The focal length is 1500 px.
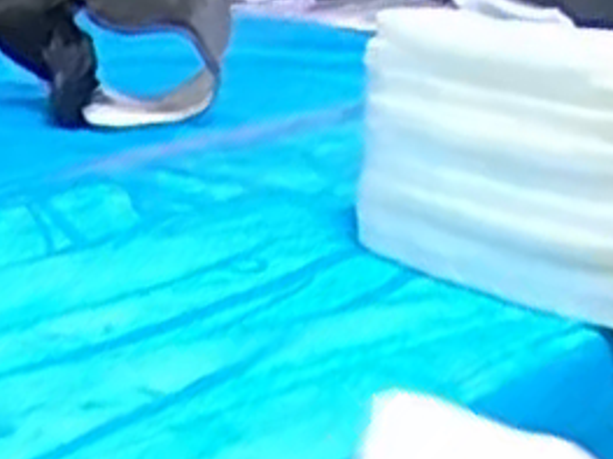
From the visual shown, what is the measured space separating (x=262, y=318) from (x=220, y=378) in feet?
0.309

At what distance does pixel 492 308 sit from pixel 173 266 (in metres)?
0.200

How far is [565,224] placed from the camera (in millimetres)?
889

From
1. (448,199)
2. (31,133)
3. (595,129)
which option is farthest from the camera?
(31,133)

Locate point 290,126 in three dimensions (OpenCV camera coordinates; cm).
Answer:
(-1.5, -9.3, 136.4)

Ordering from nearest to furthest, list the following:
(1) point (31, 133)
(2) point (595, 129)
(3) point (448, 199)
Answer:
(2) point (595, 129), (3) point (448, 199), (1) point (31, 133)

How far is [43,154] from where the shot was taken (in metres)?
1.280

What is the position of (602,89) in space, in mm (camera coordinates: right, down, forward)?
(164, -78, 843)

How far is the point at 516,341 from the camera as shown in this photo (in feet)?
2.683

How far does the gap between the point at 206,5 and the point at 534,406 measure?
66.7 cm

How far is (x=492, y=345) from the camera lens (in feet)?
2.677

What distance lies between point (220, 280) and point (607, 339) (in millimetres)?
231

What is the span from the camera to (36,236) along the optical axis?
3.351 ft

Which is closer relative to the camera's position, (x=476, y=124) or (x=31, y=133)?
(x=476, y=124)

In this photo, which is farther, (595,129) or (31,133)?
(31,133)

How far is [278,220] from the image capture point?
108.6 cm

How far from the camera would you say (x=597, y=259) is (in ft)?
2.902

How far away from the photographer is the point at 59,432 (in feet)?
2.284

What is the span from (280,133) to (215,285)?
0.451 m

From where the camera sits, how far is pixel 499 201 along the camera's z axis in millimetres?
916

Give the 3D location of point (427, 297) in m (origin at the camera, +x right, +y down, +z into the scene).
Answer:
(0.074, 0.041, 0.922)
